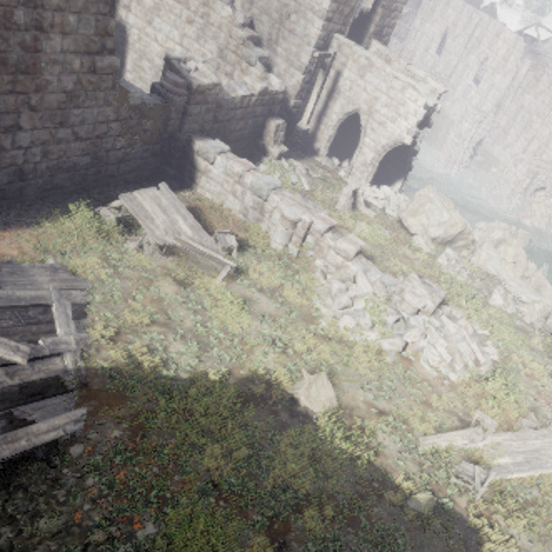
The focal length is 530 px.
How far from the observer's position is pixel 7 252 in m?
13.5

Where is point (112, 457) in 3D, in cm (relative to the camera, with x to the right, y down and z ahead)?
(-274, 316, 953)

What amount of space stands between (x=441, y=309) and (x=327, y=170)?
11862 mm

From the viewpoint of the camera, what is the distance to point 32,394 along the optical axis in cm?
988

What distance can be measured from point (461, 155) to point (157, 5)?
33382 mm

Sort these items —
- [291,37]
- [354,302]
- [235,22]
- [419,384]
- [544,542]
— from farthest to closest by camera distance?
[291,37], [235,22], [354,302], [419,384], [544,542]

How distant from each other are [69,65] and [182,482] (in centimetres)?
1035

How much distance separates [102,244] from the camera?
48.3ft

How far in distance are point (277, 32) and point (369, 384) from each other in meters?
19.5

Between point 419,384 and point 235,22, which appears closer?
point 419,384

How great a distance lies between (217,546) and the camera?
8646mm

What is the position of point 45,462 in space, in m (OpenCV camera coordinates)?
(-3.68, 3.08, 9.19)

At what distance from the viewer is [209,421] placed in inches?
424

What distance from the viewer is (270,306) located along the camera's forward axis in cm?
1465

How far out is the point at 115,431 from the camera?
32.9ft

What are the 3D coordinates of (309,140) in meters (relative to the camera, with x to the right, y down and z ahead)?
(1.88, -6.86, 27.76)

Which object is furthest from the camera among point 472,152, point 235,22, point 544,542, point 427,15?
point 427,15

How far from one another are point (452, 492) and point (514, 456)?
6.93ft

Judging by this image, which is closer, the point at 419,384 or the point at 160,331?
the point at 160,331

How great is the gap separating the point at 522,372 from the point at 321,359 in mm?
6855

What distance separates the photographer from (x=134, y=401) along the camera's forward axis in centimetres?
1073

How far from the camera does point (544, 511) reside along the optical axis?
425 inches

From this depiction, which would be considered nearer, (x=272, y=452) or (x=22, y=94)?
(x=272, y=452)
